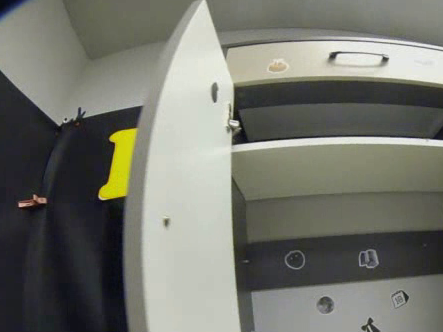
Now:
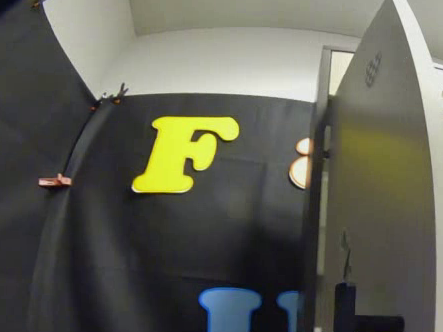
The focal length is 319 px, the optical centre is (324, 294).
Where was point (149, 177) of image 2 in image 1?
[111, 185]
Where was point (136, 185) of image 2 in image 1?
[102, 194]
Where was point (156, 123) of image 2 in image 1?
[113, 138]
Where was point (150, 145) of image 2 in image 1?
[110, 158]
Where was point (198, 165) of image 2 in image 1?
hidden
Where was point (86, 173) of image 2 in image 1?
[58, 191]
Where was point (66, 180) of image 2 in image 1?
[42, 200]
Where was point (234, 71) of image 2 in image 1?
hidden
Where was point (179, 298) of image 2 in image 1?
hidden
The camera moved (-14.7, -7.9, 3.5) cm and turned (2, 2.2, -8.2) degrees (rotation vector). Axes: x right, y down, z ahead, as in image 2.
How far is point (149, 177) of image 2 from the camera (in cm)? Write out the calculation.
Same point in image 1: (111, 185)
Lens distortion: too large to triangulate
Depth ≈ 75.1 cm
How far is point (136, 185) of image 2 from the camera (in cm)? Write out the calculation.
Same point in image 1: (102, 194)
Lens distortion: too large to triangulate
Depth ≈ 73.8 cm
